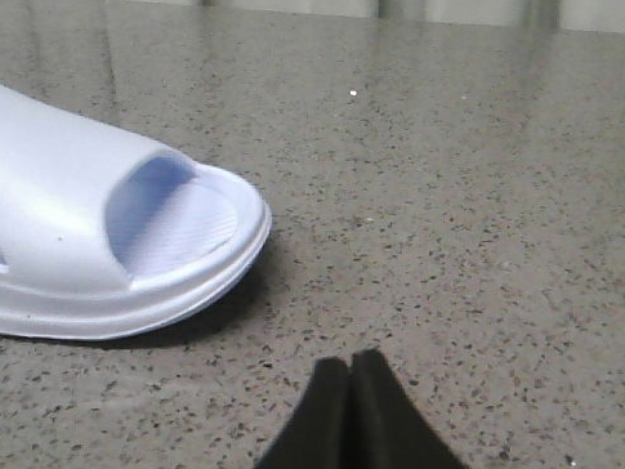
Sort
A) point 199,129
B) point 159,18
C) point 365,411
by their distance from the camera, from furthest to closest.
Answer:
point 159,18, point 199,129, point 365,411

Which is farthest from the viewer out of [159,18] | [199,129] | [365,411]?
[159,18]

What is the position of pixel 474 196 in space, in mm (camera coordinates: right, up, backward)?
(78, 18, -298)

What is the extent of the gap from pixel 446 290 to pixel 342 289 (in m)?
0.040

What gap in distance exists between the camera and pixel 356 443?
9.1cm

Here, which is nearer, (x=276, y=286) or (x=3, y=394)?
(x=3, y=394)

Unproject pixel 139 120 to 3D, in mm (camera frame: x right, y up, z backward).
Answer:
(-99, 66, -371)

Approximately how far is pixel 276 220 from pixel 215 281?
3.08 inches

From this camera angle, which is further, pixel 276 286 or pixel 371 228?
pixel 371 228

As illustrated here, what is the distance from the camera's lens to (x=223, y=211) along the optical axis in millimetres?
244

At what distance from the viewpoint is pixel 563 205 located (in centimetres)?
29.2

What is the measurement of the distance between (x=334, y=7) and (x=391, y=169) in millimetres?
328

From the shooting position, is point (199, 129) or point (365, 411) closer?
point (365, 411)

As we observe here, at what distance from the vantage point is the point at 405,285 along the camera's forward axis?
239 mm

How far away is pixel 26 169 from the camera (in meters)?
0.213

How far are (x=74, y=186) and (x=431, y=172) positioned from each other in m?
0.176

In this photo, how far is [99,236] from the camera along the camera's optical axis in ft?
0.655

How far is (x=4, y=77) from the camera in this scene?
1.393ft

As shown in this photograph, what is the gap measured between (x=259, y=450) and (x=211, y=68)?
1.085 ft

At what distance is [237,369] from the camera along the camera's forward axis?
0.663 ft

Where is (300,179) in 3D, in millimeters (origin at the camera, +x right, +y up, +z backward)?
(-6, 27, -312)

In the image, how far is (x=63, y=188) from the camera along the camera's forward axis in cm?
21.0

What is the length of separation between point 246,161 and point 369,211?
0.256 feet
